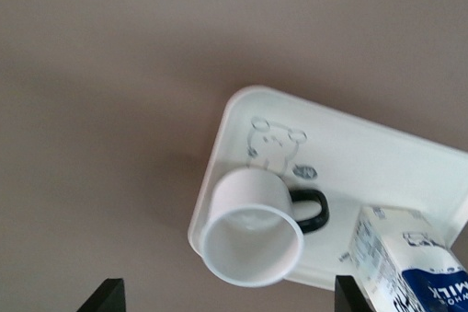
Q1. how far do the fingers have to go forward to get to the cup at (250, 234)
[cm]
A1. Around 24.0 centimeters to go.

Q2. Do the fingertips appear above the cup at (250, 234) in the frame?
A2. No.

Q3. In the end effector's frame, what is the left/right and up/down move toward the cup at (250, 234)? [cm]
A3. You'd move 0.5 centimeters right and 5.5 centimeters down.

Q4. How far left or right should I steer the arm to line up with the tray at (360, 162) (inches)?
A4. For the tray at (360, 162): 4.9 inches right.

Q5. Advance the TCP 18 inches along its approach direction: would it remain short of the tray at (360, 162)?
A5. no

